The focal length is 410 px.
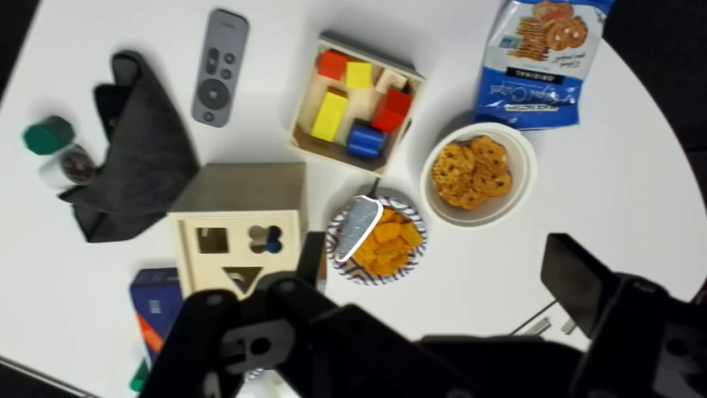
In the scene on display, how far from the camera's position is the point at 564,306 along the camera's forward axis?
0.145m

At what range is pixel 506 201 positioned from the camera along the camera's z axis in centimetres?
58.9

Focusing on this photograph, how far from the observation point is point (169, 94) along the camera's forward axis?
0.523 m

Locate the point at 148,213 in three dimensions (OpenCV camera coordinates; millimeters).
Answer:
(-287, 18, 563)

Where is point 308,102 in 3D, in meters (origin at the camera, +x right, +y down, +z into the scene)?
(-0.061, -0.128, 0.529)

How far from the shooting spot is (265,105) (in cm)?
53.7

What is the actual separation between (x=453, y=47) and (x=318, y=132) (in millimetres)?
202

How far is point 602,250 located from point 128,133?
2.413 ft

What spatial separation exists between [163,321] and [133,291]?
6.5 cm

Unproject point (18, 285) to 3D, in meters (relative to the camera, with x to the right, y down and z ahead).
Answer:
(-0.527, 0.133, 0.635)

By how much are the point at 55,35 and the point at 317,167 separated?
0.352 m

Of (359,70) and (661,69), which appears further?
(661,69)

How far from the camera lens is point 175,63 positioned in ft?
1.660

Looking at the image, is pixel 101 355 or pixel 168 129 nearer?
pixel 168 129

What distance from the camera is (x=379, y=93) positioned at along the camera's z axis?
530 mm

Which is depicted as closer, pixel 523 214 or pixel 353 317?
pixel 353 317

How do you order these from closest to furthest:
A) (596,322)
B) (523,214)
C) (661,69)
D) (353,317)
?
(353,317) → (596,322) → (523,214) → (661,69)

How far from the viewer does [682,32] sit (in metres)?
1.150

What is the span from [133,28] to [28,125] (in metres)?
0.200

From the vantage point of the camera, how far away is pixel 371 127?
53.2 cm

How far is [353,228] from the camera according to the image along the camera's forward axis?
606mm

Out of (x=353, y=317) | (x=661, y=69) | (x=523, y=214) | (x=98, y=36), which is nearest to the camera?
(x=353, y=317)

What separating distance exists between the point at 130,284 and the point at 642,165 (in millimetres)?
784
